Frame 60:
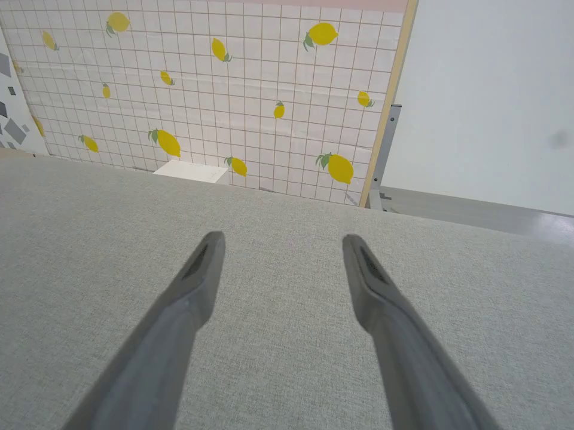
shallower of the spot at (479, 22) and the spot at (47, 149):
The spot at (479, 22)
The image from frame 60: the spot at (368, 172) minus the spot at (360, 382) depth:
69.1 cm
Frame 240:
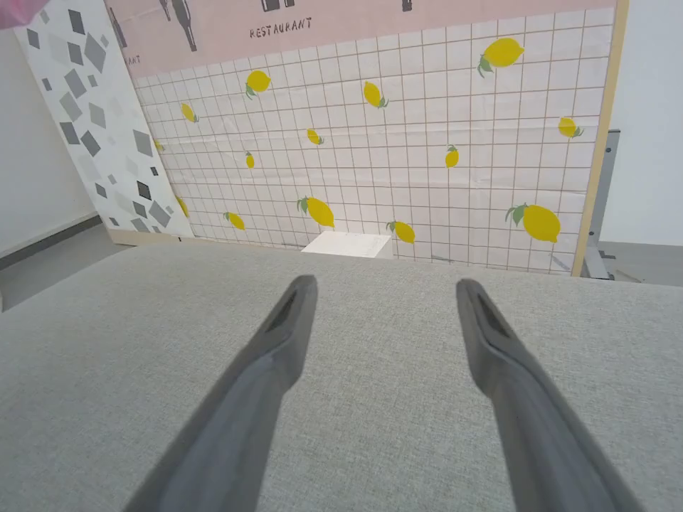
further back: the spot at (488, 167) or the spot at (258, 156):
The spot at (258, 156)
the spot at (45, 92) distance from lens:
132.0 cm
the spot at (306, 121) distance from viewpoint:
91.5 cm
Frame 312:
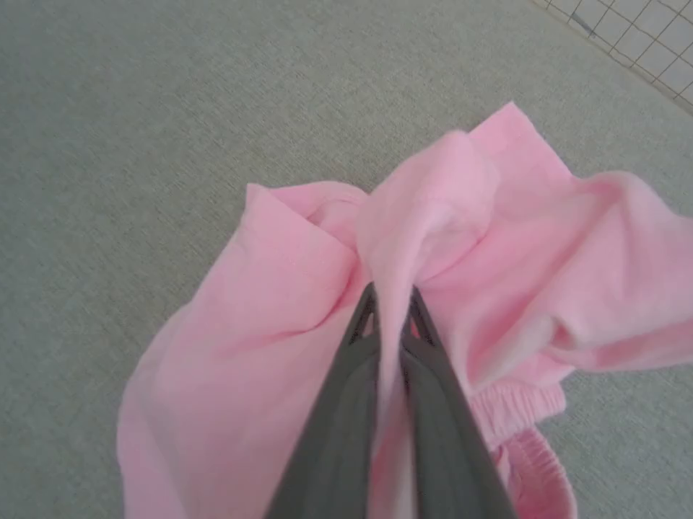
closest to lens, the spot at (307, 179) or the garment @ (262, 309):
The garment @ (262, 309)
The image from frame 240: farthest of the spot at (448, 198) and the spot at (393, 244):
The spot at (393, 244)
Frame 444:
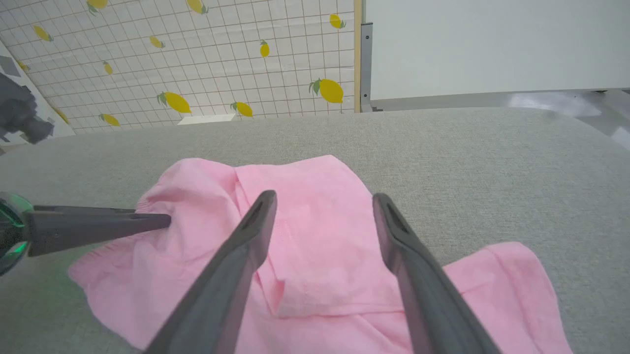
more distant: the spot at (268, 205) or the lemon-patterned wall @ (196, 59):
The lemon-patterned wall @ (196, 59)
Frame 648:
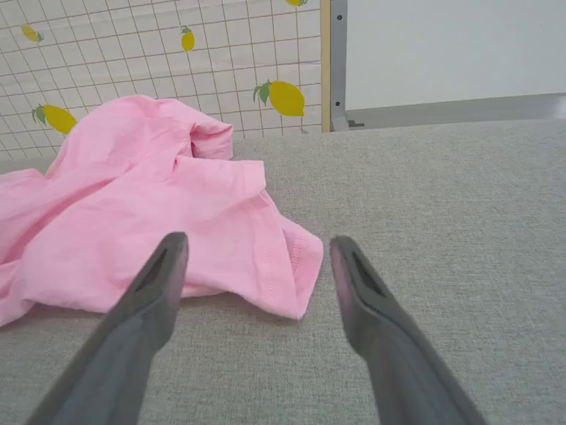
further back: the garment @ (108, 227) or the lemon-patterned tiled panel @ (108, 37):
The lemon-patterned tiled panel
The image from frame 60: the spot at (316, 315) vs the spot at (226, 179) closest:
The spot at (316, 315)
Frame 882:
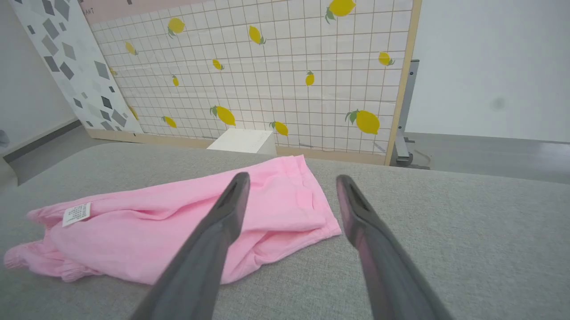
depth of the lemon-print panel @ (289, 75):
77.6 cm
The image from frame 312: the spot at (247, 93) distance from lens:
20.0 cm
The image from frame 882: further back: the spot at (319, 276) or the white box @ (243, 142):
The white box @ (243, 142)
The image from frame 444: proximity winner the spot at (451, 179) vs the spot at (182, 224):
The spot at (182, 224)
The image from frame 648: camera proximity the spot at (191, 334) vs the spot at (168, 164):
The spot at (191, 334)
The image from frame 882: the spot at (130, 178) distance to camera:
36.2 cm
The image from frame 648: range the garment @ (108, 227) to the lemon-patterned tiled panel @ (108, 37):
72.3 cm
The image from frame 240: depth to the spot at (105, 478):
22.4 cm
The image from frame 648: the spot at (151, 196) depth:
25.2 cm
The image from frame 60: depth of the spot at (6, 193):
39.9 cm
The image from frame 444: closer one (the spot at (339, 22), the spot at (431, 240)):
The spot at (431, 240)
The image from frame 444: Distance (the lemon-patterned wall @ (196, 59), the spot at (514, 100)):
125.5 cm
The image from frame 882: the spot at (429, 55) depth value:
75.5 cm
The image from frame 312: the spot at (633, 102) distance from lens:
21.8 cm
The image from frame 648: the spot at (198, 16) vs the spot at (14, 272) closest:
The spot at (14, 272)
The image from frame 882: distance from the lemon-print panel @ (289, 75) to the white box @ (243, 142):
31.2 cm
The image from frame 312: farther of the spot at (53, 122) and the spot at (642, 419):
The spot at (53, 122)
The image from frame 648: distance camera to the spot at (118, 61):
79.9 cm
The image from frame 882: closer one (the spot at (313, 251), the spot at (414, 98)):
The spot at (313, 251)
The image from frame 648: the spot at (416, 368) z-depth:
6.9 cm
